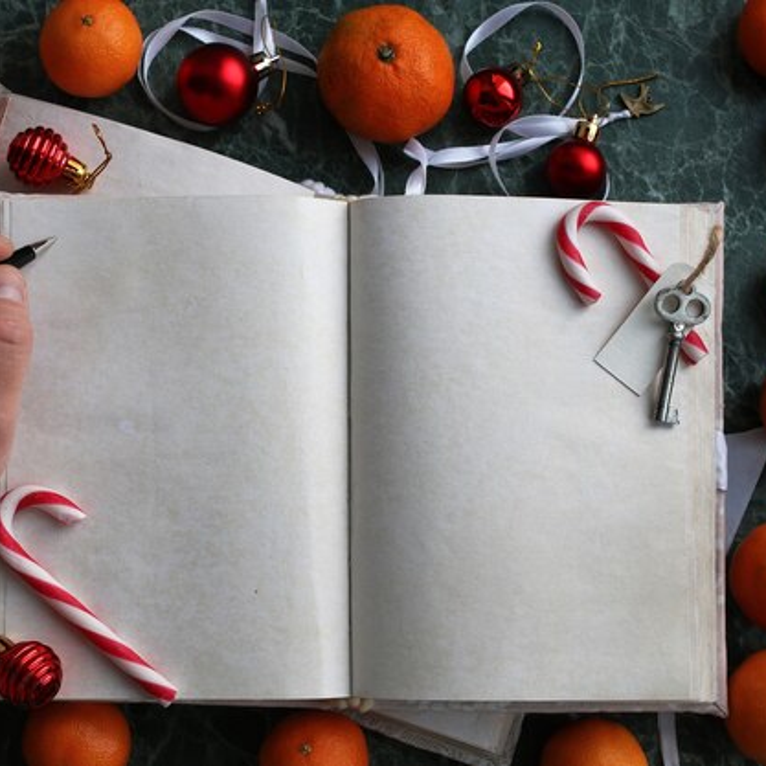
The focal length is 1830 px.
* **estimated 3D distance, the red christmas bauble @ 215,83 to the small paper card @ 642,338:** 26 cm
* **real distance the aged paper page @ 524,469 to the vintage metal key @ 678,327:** 10 cm
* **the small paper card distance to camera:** 91 cm
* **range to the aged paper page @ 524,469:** 90 cm
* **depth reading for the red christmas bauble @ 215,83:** 95 cm
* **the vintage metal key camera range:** 90 cm
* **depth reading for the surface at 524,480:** 90 cm
